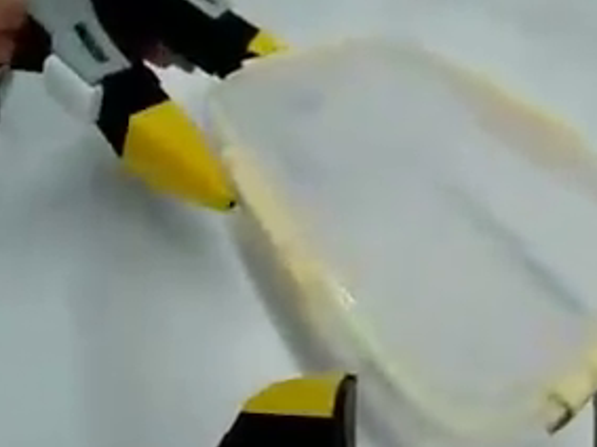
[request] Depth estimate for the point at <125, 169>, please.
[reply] About 10.5 inches
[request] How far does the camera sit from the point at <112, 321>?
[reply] About 7.5 inches
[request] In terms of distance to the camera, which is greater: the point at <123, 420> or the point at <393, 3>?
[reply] The point at <393, 3>
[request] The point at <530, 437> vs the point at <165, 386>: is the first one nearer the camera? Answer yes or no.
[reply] Yes
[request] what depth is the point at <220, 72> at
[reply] About 8.5 inches
